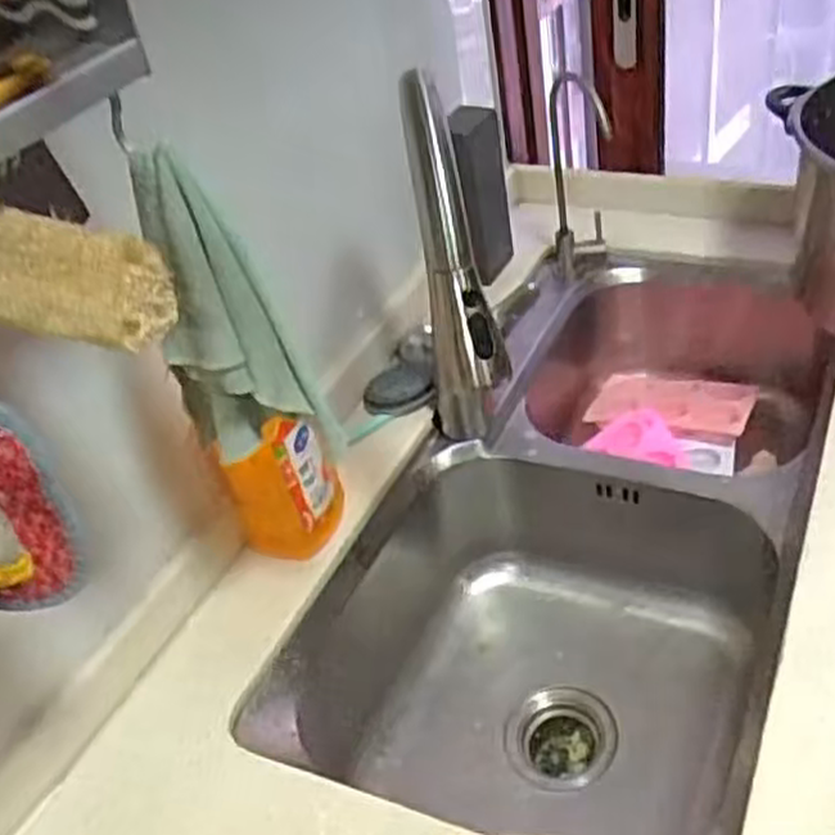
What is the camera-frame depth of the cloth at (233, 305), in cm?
57.2
